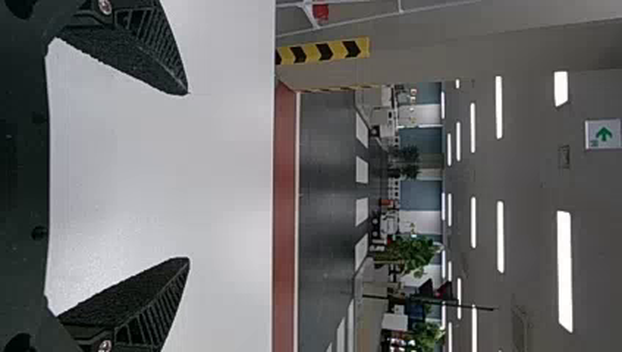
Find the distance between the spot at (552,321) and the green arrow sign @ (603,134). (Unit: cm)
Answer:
about 255.4 centimetres
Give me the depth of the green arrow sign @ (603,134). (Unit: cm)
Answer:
about 246.4 centimetres
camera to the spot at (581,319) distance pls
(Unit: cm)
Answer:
about 315.2 centimetres
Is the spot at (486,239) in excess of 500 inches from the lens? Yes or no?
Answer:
no
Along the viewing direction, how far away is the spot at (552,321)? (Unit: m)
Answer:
about 3.801 metres
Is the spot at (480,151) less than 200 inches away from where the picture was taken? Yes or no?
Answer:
no
